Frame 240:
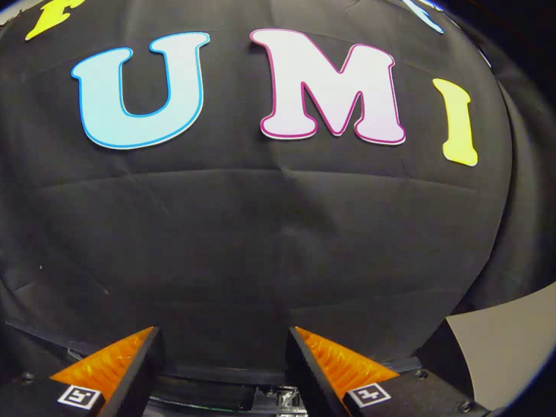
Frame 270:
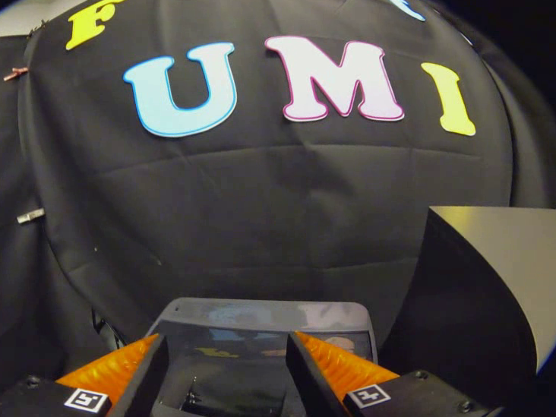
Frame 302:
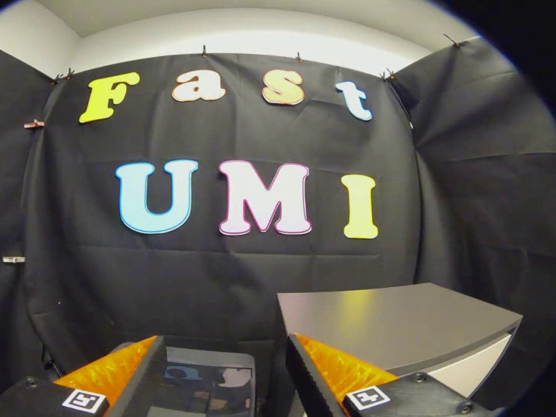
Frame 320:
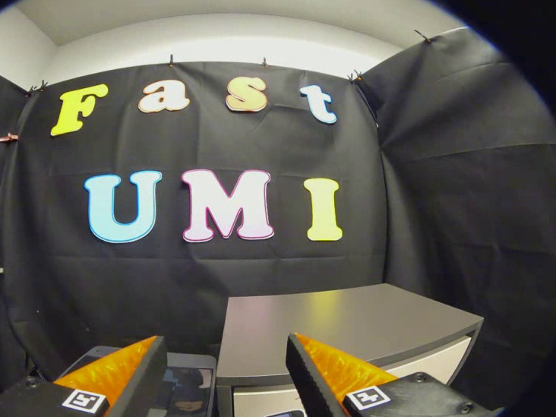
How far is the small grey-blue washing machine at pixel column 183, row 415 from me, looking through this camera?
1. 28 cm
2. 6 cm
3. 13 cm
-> 1. 28 cm
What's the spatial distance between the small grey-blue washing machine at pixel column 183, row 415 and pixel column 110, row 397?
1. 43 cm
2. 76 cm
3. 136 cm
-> 1. 43 cm
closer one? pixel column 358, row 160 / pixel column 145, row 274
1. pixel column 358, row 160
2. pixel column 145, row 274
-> 2. pixel column 145, row 274
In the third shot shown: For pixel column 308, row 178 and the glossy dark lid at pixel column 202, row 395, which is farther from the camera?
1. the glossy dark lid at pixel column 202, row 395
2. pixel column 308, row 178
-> 2. pixel column 308, row 178
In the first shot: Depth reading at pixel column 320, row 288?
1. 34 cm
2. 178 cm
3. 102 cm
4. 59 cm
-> 4. 59 cm
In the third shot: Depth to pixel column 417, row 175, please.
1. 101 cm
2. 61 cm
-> 1. 101 cm
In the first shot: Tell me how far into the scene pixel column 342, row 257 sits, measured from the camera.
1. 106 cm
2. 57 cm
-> 2. 57 cm
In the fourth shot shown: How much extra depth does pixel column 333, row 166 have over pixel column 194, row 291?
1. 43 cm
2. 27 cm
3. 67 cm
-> 2. 27 cm
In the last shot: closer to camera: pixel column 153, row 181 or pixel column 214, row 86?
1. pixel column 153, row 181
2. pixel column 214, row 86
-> 1. pixel column 153, row 181
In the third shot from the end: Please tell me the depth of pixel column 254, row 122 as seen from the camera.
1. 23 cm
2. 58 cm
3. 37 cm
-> 2. 58 cm
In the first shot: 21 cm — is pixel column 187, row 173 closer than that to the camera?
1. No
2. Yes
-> 1. No
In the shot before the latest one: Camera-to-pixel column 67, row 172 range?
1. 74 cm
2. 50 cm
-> 1. 74 cm
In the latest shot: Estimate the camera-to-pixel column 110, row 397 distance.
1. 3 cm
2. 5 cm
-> 2. 5 cm
